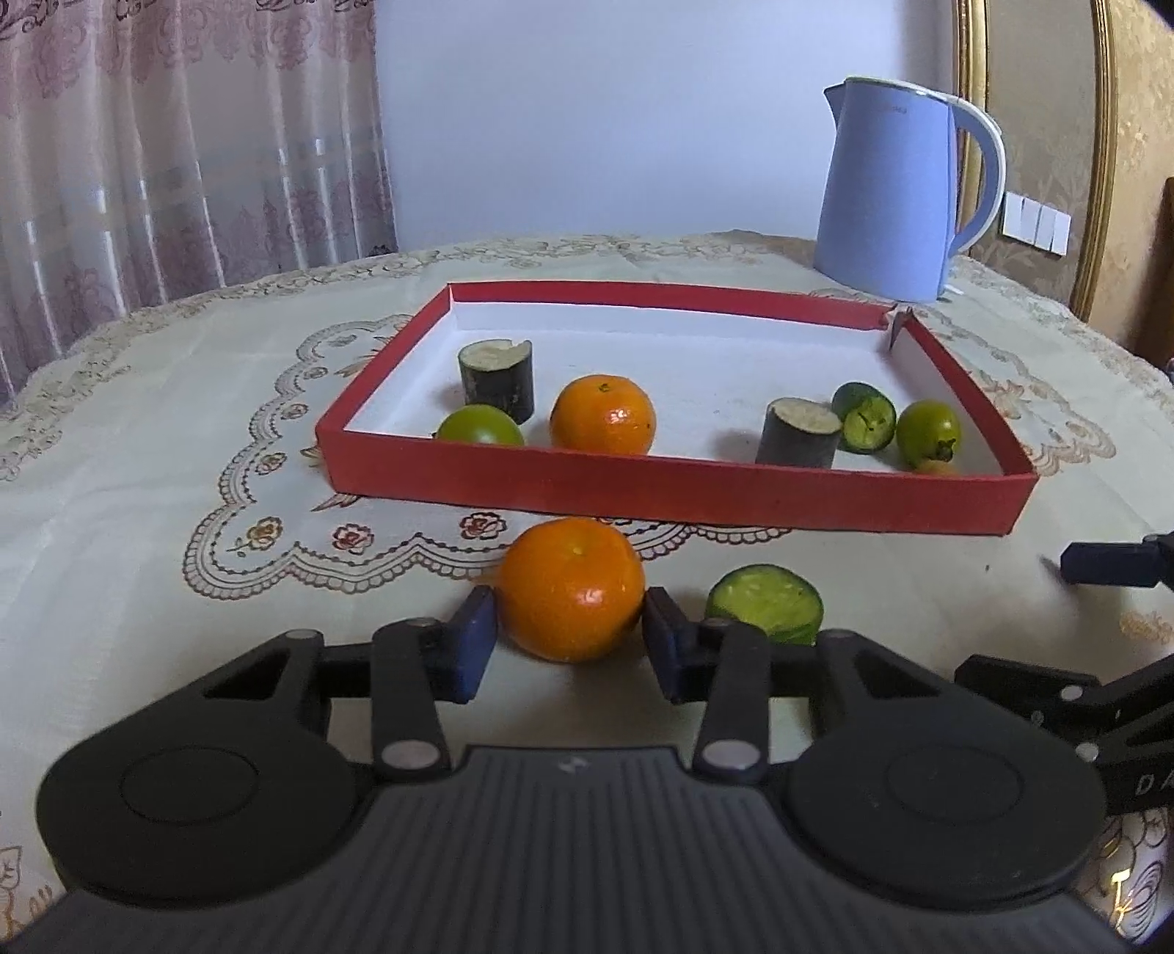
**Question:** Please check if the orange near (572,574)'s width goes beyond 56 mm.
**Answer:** no

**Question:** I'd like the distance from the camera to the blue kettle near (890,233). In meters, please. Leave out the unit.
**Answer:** 0.441

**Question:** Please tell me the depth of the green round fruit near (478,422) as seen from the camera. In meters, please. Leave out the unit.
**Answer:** 0.211

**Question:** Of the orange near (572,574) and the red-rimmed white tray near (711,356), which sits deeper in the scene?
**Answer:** red-rimmed white tray

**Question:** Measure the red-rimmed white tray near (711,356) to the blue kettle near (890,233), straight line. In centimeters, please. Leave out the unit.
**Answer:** 30.1

